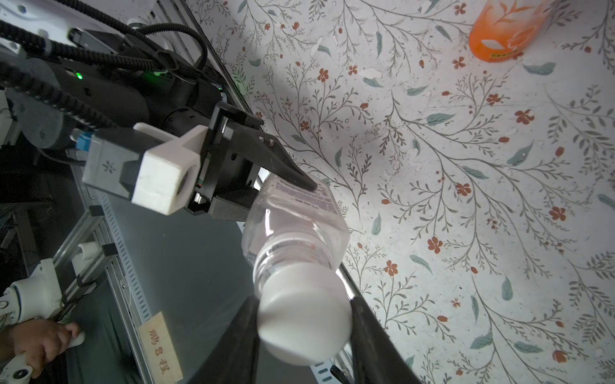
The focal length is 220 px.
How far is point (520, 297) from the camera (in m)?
0.24
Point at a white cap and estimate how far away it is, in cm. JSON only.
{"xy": [304, 322], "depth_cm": 8.0}
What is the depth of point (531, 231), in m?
0.24
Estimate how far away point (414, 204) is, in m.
0.29
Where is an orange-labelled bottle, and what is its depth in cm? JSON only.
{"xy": [507, 26], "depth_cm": 20.4}
